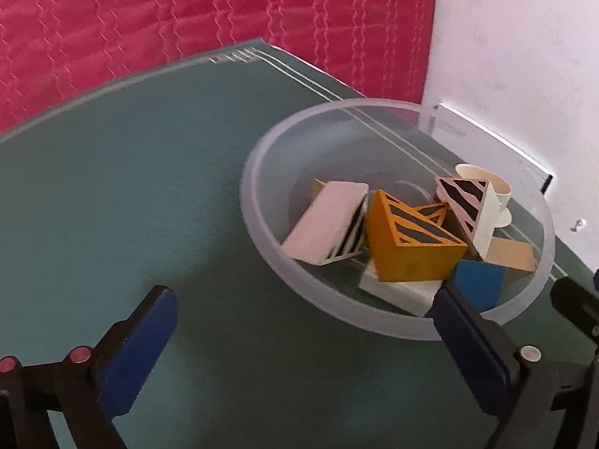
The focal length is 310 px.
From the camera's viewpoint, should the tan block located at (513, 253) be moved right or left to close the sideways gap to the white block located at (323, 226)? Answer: left
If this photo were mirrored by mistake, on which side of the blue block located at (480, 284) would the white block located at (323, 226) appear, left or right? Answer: right
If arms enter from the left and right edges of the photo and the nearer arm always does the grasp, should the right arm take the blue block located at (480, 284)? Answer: yes
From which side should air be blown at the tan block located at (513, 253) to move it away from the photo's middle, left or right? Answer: left
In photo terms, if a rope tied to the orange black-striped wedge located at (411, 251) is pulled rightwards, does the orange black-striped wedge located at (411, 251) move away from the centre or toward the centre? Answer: away from the centre
